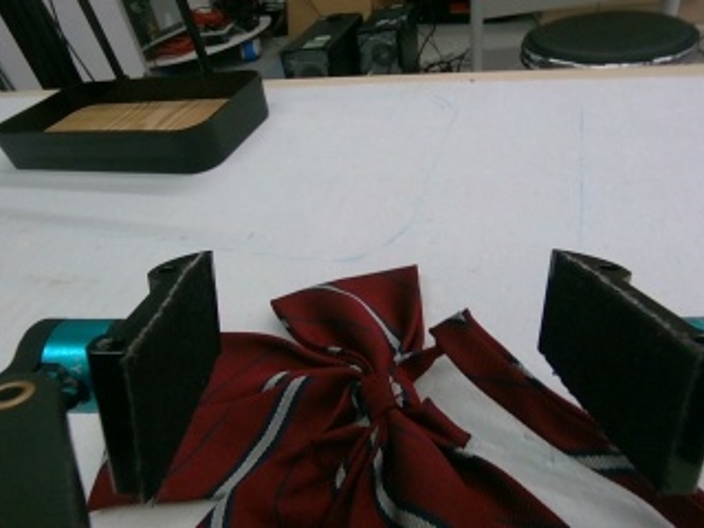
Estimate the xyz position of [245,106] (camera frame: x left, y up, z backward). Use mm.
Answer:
(71, 105, -316)

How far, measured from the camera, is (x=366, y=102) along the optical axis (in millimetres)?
335

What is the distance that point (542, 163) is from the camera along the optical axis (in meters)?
0.23

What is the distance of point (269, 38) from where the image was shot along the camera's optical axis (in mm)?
3115

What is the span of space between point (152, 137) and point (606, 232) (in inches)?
9.91

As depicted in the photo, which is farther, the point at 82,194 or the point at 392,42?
the point at 392,42

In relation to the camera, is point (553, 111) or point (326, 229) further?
point (553, 111)

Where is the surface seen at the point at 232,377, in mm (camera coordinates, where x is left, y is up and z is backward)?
(43, -40, -169)

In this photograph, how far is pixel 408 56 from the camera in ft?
5.63

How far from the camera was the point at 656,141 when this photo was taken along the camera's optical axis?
9.16 inches

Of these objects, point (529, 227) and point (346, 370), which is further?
point (529, 227)

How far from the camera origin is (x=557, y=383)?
147mm

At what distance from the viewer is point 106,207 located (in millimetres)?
281

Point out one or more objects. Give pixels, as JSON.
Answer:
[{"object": "bow tie", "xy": [359, 405]}]

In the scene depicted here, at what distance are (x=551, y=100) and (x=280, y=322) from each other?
213 mm

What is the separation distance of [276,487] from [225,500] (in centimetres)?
1.5

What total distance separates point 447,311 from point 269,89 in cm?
29.7

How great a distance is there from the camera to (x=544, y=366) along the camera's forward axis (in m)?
0.15
